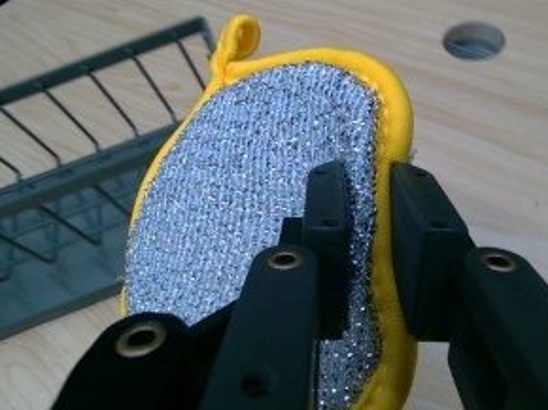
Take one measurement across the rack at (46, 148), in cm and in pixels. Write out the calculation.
Physical span ≈ 13.5 cm
Edges: (30, 79), (109, 296)
Span in the image = √((109 − 30)² + (296 − 79)²) = 231 px
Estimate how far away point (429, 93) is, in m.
0.31
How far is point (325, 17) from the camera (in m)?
0.39
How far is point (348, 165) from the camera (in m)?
0.10
